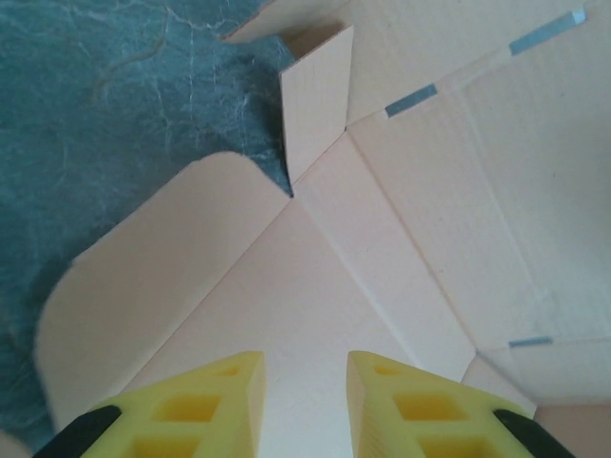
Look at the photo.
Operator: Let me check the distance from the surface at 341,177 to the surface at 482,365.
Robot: 161 mm
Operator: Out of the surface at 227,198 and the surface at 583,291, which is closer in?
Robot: the surface at 227,198
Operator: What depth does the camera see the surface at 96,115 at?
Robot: 97 mm
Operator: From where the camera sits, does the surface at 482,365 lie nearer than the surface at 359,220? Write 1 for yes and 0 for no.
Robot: 0
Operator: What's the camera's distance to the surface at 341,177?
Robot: 161 mm
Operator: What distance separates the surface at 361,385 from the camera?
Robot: 74 mm
